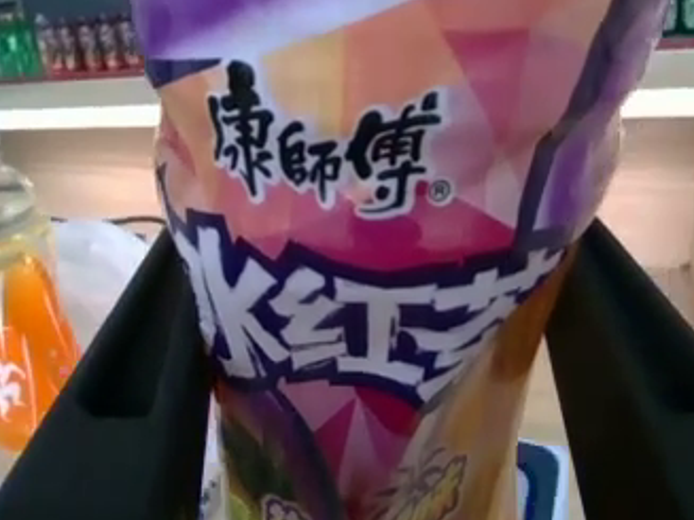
1. Depth to the tea bottle @ <383, 234>, please. Measure in mm. Tell me briefly.
The tea bottle @ <383, 234> sits about 73 millimeters away.
2. What's the depth to the point at <472, 200>? Measure in mm. Tell me briefly.
73 millimeters, roughly.
3. Give an estimate of the distance between the tea bottle @ <383, 234> and the point at <506, 81>. Measure in mm. Tell me briefly.
It's about 20 millimeters.
4. How far off is the point at <482, 383> from whoever took this picture? Measure in mm. Tell me briefly.
It's about 93 millimeters away.
5. camera to the point at <637, 402> distance pls
Measure in mm. Tell me briefly.
About 84 millimeters.
6. What distance separates the point at <395, 49> from the camera? Measure in mm. Tell me briefly.
It's 62 millimeters away.
